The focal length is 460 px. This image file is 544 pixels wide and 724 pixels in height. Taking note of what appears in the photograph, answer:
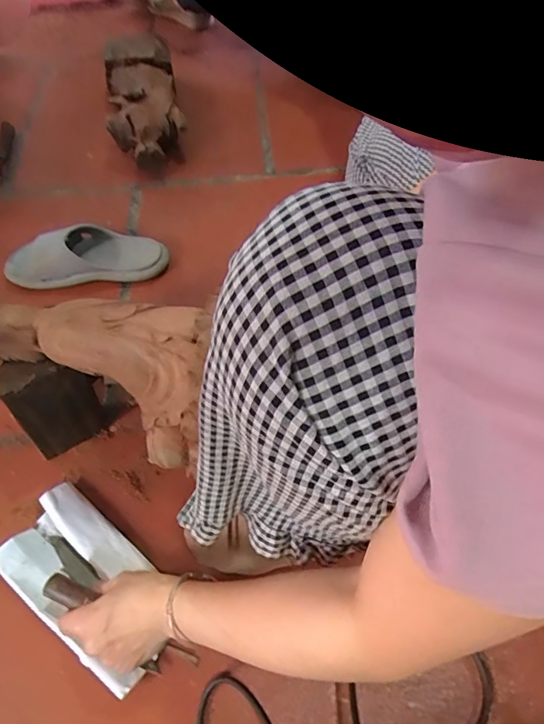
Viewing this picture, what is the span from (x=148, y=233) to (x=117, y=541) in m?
0.545

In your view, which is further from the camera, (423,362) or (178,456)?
(178,456)

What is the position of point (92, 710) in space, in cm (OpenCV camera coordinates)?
(-17.7, 34.4, 45.1)

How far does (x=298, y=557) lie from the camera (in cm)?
37.0

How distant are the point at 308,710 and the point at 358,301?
18.39 inches

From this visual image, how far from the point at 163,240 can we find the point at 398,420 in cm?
71.3

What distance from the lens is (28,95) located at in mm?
1154

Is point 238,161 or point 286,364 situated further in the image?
point 238,161

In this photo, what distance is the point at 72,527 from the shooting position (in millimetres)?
523

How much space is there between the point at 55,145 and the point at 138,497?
37.35 inches

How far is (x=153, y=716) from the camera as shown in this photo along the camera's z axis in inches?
17.72

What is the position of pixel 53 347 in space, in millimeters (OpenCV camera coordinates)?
(-208, -14, 434)

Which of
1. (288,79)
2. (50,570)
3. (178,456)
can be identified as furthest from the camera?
(288,79)

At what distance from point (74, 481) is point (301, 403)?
0.487 m

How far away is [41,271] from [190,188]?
13.60 inches

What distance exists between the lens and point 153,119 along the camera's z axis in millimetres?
908

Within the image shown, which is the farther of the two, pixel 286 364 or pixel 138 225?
pixel 138 225

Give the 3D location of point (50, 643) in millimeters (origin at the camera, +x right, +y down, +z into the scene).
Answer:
(-234, 298, 482)

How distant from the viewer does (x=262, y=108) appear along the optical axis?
1058 mm

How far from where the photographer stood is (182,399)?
1.364 feet

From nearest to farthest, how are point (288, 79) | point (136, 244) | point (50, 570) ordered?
point (50, 570) < point (136, 244) < point (288, 79)

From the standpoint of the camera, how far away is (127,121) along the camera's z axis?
917mm

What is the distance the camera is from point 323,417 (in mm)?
177
